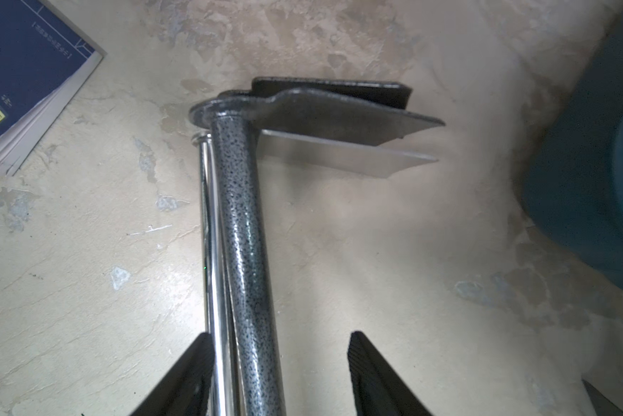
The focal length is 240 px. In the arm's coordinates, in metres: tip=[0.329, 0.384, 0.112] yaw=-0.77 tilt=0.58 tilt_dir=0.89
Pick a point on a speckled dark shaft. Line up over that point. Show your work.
Speckled dark shaft: at (233, 133)
Spot straight below the gripper: (288, 295)
Gap right in the picture ≈ -0.029 m
Gap up in the picture ≈ 0.093 m
Picture right, in the arm's axes = (cos(yaw), sin(yaw)) = (cos(-0.77), sin(-0.77)) = (0.718, -0.696)
Picture up, in the arm's axes = (-sin(yaw), cos(yaw)) = (0.696, 0.718)
Move = gap right · picture right + gap up · picture up = -0.029 · (0.718, -0.696) + 0.093 · (0.696, 0.718) = (0.044, 0.087) m
Target = tip + move = (0.329, 0.384) + (0.044, 0.087) = (0.373, 0.471) m
Length of the move = √(0.044² + 0.087²) = 0.097 m
Lined up before moving (within 0.02 m)? 0.097 ≥ 0.02, so no
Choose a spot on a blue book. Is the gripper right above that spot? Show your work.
Blue book: at (19, 61)
Spot straight below the gripper: (288, 295)
Gap right in the picture ≈ -0.239 m
Gap up in the picture ≈ 0.183 m
Picture right, in the arm's axes = (cos(yaw), sin(yaw)) = (cos(-0.77), sin(-0.77)) = (0.718, -0.696)
Picture up, in the arm's axes = (-sin(yaw), cos(yaw)) = (0.696, 0.718)
Move = gap right · picture right + gap up · picture up = -0.239 · (0.718, -0.696) + 0.183 · (0.696, 0.718) = (-0.044, 0.298) m
Target = tip + move = (0.329, 0.384) + (-0.044, 0.298) = (0.285, 0.682) m
Length of the move = √((-0.044)² + 0.298²) = 0.301 m
Lined up (within 0.02 m)? 0.301 ≥ 0.02, so no
